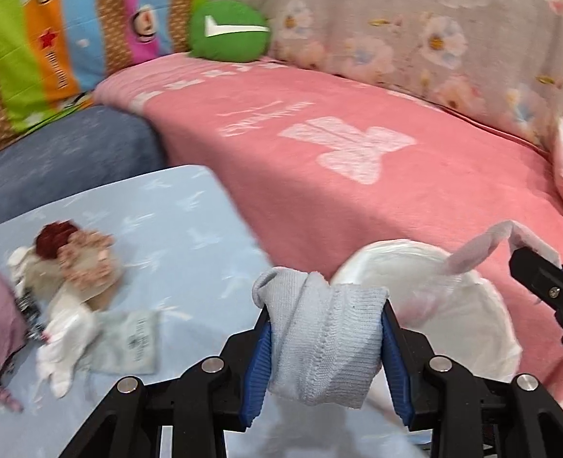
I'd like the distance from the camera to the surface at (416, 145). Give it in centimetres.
approximately 59.2 centimetres
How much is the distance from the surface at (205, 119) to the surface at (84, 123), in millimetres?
approximately 474 millimetres
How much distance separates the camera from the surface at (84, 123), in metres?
approximately 0.731 metres
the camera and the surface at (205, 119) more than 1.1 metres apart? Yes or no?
no
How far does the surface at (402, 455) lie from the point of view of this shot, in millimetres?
approximately 200 millimetres
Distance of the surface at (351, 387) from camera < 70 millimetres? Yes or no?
no
